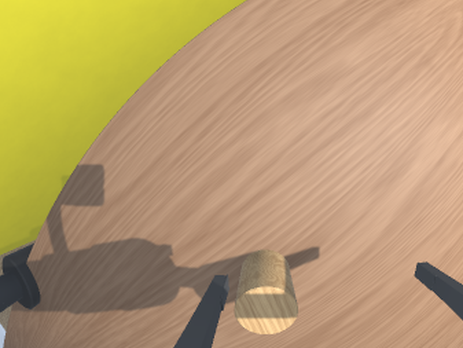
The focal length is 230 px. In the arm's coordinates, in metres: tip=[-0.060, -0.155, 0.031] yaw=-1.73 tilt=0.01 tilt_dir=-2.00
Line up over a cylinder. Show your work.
Cylinder: pixel (265, 293)
Spot straight below the gripper: (306, 233)
Error right in the picture ≈ -0.034 m
Error up in the picture ≈ -0.019 m
Picture right, in the arm's axes = (cos(yaw), sin(yaw)) = (cos(-1.73), sin(-1.73)) = (-0.159, -0.987)
Picture up, in the arm's axes = (-sin(yaw), cos(yaw)) = (0.987, -0.159)
Move = error right * picture right + error up * picture up = -0.034 * (-0.159, -0.987) + (-0.019) * (0.987, -0.159) = (-0.013, 0.037) m
Target = tip + move = (-0.060, -0.155) + (-0.013, 0.037) = (-0.073, -0.118) m
Distance to move = sqrt((-0.013)^2 + 0.037^2) = 0.039 m
Already lined up (within 0.02 m)? 0.039 >= 0.02, so no
